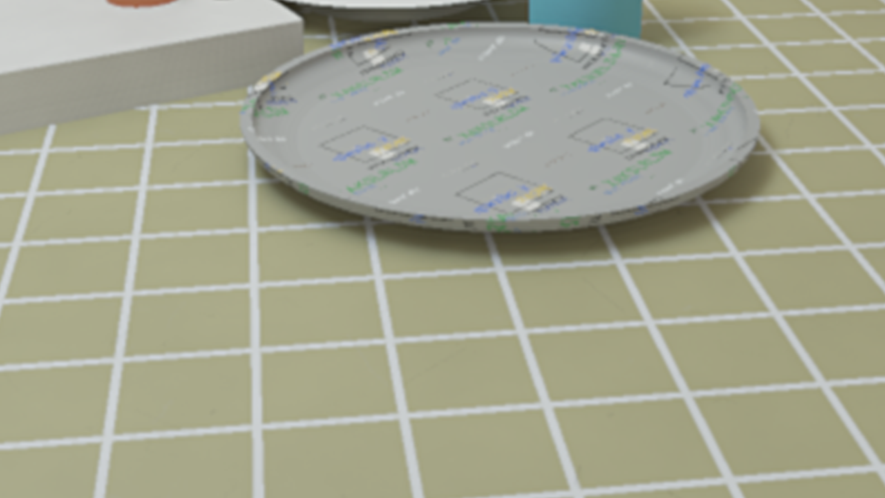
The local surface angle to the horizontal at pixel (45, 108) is 90 degrees.
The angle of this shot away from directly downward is 62 degrees.
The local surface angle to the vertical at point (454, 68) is 88 degrees.
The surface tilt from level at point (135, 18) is 1 degree.
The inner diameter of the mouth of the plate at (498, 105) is 18.3 centimetres.
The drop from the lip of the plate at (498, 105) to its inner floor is 1.0 centimetres.
